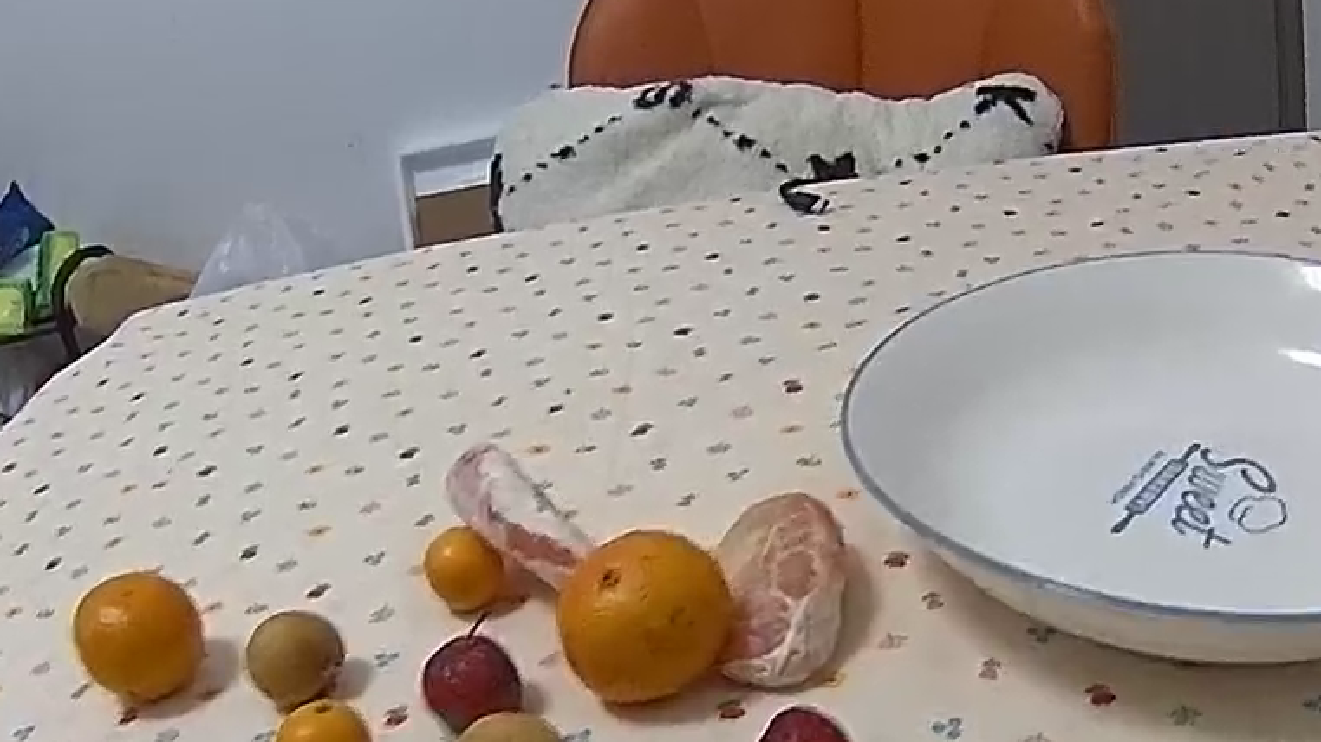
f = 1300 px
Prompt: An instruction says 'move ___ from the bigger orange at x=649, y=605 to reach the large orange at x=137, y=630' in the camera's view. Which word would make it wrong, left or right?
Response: right

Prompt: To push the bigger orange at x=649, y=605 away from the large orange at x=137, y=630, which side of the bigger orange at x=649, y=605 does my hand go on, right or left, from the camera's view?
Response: left

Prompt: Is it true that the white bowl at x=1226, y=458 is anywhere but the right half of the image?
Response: no

